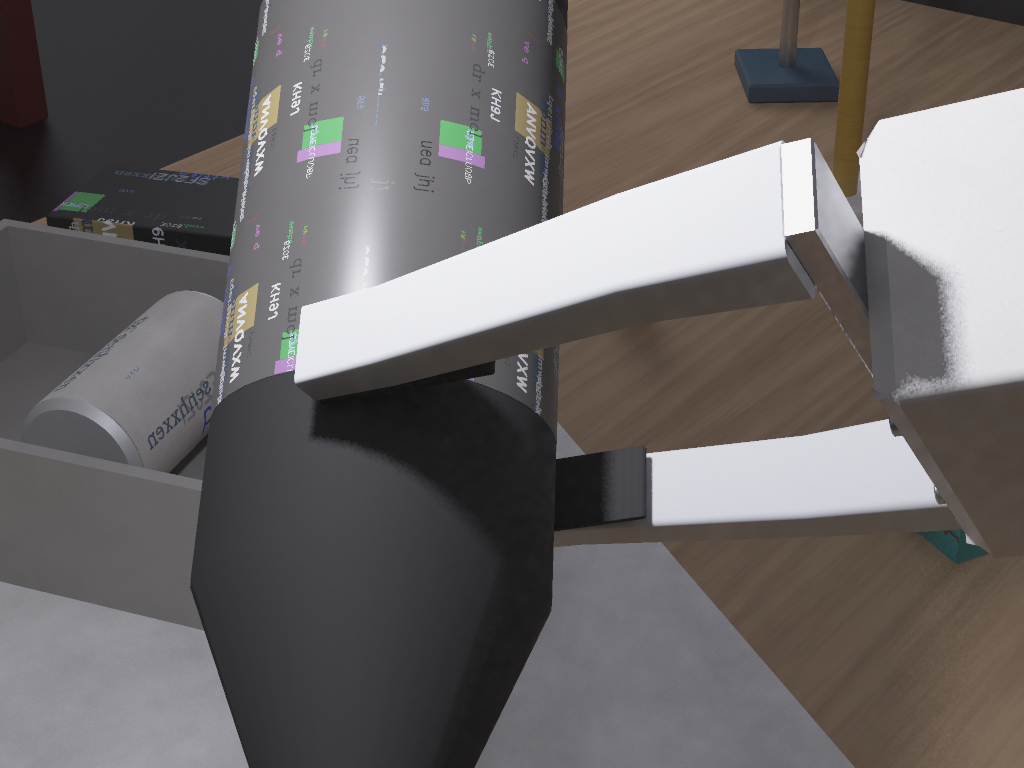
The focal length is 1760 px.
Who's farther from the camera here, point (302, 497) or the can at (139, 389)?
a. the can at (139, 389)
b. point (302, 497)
a.
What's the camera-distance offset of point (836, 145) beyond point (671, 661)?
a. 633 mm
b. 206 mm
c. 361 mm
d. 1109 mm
c.
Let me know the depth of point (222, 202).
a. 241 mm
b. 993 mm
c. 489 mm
b.
